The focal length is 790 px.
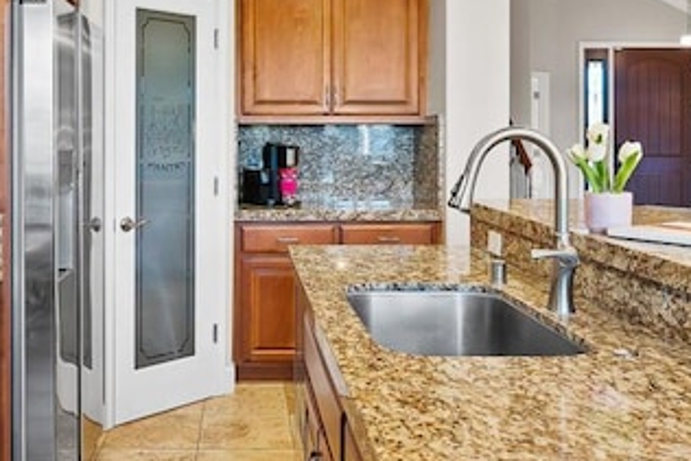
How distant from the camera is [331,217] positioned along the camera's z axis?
13.6 feet

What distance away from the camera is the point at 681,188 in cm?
856

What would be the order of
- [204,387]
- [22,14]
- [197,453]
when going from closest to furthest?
[22,14], [197,453], [204,387]

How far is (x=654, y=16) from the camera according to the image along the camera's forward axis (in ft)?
26.9

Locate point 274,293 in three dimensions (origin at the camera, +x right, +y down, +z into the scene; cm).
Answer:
(-39, 33, 422)

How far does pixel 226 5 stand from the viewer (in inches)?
151

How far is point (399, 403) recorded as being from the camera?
119 cm

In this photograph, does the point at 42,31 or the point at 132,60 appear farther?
the point at 132,60

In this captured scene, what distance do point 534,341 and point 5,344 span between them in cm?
150

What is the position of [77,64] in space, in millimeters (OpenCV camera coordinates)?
(-904, -559, 2526)

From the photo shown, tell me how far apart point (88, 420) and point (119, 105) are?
1347 millimetres

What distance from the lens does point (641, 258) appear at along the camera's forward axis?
5.55 feet

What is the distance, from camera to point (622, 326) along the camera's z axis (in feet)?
5.67

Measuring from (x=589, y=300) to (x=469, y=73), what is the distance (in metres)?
2.35

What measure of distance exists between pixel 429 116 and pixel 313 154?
764mm

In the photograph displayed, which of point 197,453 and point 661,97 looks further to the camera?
point 661,97

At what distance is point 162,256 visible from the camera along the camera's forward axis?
145 inches

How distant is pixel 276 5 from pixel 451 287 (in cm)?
266

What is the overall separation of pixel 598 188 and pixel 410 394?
104 centimetres

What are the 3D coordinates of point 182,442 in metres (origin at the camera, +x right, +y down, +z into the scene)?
(-0.70, 0.89, 3.39)

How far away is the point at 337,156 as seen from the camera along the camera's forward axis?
188 inches

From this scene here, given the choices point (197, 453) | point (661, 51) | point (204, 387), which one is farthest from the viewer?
point (661, 51)

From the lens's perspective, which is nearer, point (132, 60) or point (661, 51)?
point (132, 60)
